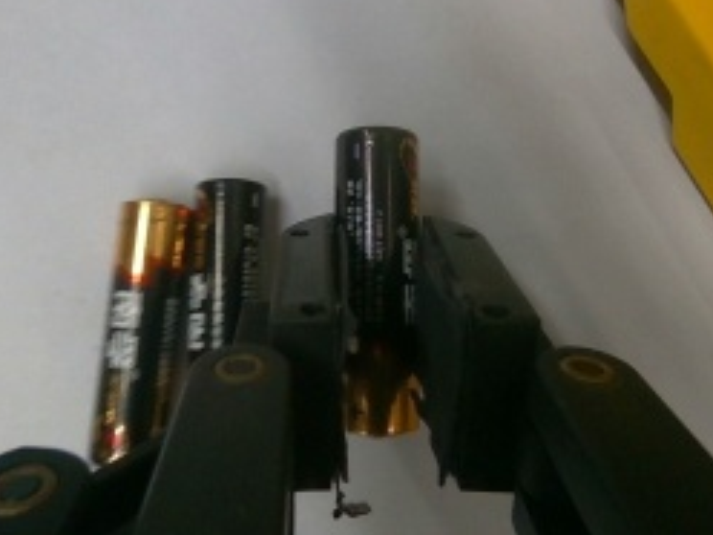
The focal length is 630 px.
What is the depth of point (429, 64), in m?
0.136
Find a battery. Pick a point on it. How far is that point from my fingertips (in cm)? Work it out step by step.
Where the fingertips would meet: at (364, 274), depth ≈ 11.2 cm
Battery: at (145, 320), depth ≈ 11.5 cm
Forward = object depth - fingertip depth = 11.5 - 11.2 = 0.3 cm
Right of the fingertips ≈ -4.0 cm
Down from the fingertips ≈ 0.9 cm
Distance = sqrt(forward^2 + right^2 + down^2) = sqrt(0.3^2 + (-4.0)^2 + 0.9^2) = 4.1 cm
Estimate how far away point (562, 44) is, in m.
0.137
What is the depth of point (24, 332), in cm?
12.8
